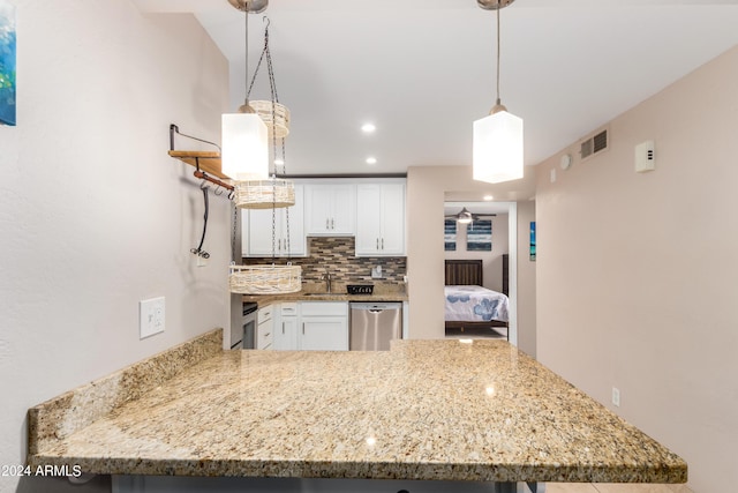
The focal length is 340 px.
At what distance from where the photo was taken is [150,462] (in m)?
0.73

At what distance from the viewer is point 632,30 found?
154cm

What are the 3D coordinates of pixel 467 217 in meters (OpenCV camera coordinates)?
(1.98, -0.58, 6.92)

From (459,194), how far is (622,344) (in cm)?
238

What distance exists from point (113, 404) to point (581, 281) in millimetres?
3264

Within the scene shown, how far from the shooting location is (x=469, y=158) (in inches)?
146

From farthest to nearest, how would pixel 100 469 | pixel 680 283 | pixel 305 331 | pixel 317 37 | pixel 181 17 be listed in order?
pixel 305 331, pixel 680 283, pixel 317 37, pixel 181 17, pixel 100 469

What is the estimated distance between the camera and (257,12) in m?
1.20

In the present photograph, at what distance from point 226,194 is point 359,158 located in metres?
2.21

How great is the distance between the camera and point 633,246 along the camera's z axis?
2.35 meters

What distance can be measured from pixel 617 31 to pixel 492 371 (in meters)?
1.59

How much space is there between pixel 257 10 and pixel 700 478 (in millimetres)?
3044

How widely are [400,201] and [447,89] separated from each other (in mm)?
2294

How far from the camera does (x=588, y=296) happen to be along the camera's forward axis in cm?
287

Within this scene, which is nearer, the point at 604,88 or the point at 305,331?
the point at 604,88

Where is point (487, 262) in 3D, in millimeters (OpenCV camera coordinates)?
(2726, 372, 7934)

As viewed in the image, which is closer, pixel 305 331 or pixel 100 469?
pixel 100 469

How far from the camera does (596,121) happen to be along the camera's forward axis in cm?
265

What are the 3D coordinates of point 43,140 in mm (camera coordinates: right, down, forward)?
(-740, -241, 782)

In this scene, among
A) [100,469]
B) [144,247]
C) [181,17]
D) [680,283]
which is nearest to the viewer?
[100,469]

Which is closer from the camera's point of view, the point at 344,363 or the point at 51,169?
the point at 51,169

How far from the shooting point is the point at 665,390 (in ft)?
6.78

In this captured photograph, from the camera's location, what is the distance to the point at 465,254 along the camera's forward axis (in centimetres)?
802
